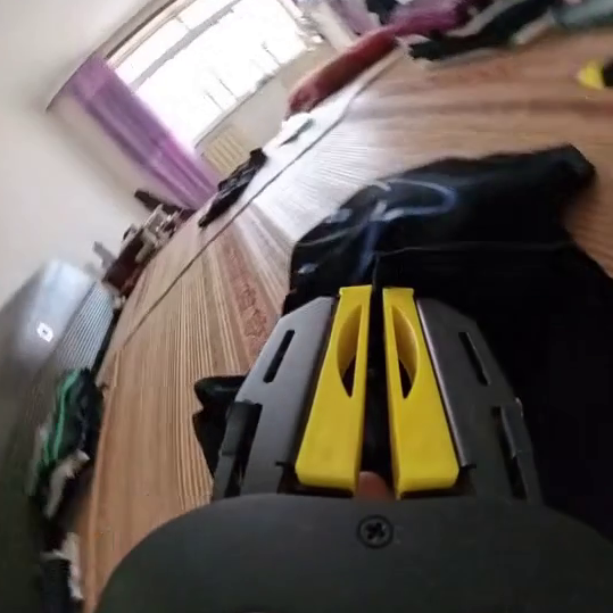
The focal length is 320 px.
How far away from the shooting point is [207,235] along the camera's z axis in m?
1.204

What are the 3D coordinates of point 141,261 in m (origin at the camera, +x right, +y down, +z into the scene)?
(-1.284, -0.327, 2.336)

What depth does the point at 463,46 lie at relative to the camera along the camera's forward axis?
54.3cm

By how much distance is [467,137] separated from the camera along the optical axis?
430mm

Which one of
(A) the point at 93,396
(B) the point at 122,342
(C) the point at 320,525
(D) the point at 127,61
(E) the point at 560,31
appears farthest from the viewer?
(D) the point at 127,61

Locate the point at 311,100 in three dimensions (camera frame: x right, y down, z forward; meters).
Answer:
(-0.016, -1.007, 1.395)

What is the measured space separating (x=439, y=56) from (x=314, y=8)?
331.9cm

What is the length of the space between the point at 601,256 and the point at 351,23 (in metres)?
4.033

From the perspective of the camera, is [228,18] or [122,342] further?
[228,18]

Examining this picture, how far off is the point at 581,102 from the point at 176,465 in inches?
31.58

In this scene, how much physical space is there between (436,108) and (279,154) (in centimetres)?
87.8

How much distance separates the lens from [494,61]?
47.4 centimetres

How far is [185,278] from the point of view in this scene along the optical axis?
105.0cm

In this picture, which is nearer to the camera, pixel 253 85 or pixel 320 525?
pixel 320 525

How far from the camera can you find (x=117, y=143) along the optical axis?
148.44 inches

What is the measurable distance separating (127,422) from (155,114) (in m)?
4.435

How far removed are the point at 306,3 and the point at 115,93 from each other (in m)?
2.748

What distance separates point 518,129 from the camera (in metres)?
0.351

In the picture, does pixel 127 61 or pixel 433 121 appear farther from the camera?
pixel 127 61

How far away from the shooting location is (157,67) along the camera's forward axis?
3.598 m

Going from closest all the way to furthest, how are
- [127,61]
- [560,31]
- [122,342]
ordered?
[560,31] < [122,342] < [127,61]

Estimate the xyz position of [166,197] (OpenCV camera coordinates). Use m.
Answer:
(-2.054, -1.504, 4.293)

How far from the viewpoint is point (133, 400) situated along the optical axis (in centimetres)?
76.3
